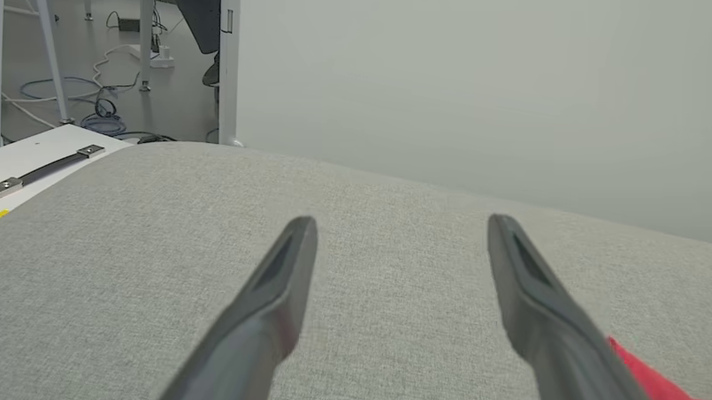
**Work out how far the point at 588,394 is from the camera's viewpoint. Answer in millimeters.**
~61 mm.

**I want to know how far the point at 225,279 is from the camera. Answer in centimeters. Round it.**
~30 cm.

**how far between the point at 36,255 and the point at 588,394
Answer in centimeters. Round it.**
~36 cm.

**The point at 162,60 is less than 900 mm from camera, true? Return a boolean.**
False

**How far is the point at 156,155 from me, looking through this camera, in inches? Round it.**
~18 in.

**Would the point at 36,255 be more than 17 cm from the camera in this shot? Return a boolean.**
True

